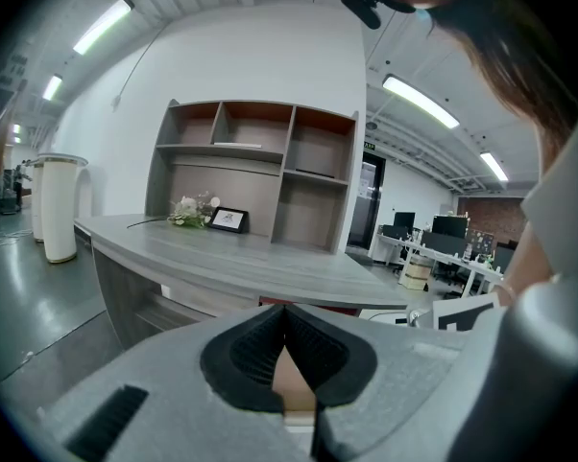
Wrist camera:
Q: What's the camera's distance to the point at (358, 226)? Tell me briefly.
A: The point at (358, 226) sits about 141.7 inches away.
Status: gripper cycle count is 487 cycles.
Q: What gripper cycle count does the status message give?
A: The gripper cycle count is 487 cycles.
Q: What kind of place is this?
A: An open indoor office space.
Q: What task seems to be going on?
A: A gripper is being held or moved near a grey desk with shelves, but the exact task isn't clear.
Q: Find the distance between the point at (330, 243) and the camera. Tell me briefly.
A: Maybe 23.9 inches.
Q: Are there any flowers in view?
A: Yes, some pale ones.
